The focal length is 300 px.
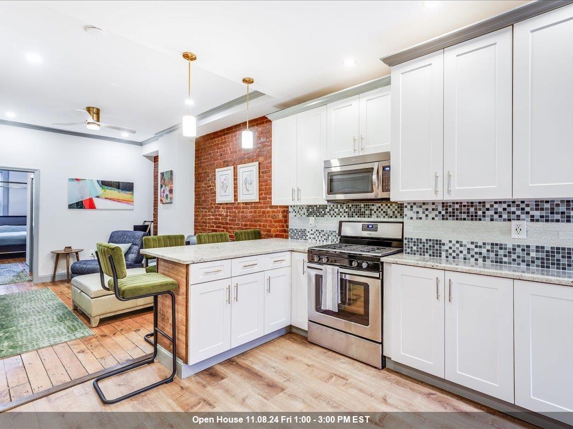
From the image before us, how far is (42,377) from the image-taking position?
7.54 feet

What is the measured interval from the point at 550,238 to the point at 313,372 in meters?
1.97

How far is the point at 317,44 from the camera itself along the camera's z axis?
2.44m

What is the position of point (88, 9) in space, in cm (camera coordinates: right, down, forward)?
(-132, -137, 198)

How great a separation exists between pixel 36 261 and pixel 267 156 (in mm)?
4544

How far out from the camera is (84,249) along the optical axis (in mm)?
5693

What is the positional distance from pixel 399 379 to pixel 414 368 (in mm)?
144

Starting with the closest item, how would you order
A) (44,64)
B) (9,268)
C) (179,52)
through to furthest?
1. (179,52)
2. (44,64)
3. (9,268)

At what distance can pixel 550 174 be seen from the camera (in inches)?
73.3

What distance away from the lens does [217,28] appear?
223cm

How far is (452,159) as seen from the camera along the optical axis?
2.24 meters

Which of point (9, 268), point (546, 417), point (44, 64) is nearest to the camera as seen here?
point (546, 417)

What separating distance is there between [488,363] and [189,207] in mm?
4953

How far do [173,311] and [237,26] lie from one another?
2214 millimetres

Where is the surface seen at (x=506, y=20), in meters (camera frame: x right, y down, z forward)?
(1.44, -1.27, 1.97)

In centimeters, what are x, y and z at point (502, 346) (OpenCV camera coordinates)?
(137, 84, 191)

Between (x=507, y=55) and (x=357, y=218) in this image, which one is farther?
(x=357, y=218)

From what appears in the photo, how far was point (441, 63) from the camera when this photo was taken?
7.47ft

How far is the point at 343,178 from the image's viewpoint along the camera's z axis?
2973mm

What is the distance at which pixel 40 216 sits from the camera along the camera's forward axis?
17.1ft

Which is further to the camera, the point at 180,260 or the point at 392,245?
the point at 392,245

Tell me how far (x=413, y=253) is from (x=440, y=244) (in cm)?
23

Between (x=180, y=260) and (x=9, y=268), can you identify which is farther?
(x=9, y=268)
